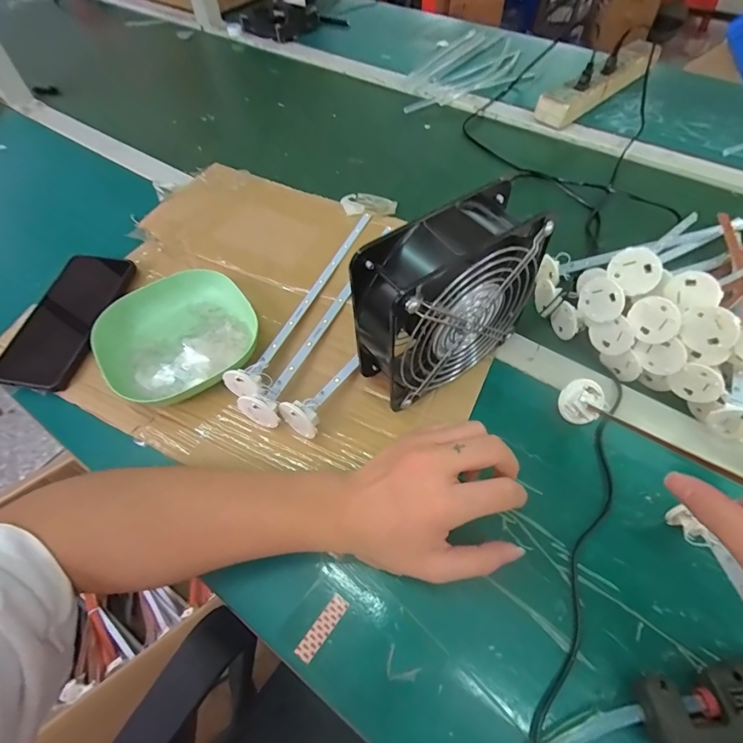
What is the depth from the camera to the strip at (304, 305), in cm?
44.1
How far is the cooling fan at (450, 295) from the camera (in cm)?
34.3
